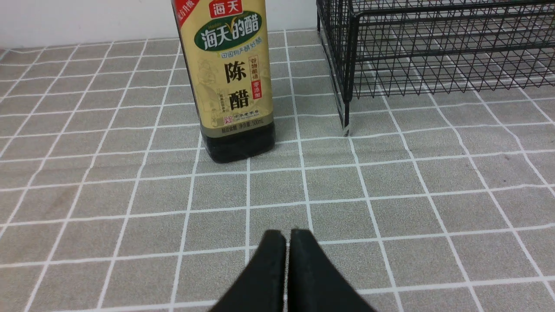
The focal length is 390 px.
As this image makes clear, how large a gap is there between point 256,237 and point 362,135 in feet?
0.494

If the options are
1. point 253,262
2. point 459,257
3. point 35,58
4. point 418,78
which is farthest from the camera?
point 35,58

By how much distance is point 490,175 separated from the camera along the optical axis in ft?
1.067

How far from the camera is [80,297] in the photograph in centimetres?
26.0

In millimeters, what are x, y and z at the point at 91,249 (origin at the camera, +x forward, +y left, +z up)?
(288, 137, -65)

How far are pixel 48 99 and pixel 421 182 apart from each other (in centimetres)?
41.0

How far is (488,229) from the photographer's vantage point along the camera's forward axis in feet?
0.935

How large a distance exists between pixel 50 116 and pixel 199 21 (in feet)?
0.837

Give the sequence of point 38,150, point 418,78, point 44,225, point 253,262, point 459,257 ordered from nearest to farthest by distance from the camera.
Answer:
point 253,262
point 459,257
point 44,225
point 38,150
point 418,78

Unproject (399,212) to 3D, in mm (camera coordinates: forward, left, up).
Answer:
(300, -93, -40)

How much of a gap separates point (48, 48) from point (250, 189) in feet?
1.358

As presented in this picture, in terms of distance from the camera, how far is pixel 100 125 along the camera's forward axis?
0.406 metres

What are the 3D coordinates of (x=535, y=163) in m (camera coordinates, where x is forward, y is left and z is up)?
(0.333, -0.217, -0.002)

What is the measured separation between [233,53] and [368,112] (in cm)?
17.3

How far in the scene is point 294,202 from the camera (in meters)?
0.313

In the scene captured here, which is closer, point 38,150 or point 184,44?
point 184,44

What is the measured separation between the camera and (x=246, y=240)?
0.943 ft

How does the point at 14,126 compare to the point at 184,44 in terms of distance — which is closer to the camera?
the point at 184,44

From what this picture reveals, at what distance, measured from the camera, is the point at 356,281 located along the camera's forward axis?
0.847ft

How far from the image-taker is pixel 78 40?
55.8 cm

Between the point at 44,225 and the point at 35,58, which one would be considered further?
the point at 35,58

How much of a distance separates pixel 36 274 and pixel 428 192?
0.972ft

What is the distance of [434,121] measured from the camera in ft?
1.257
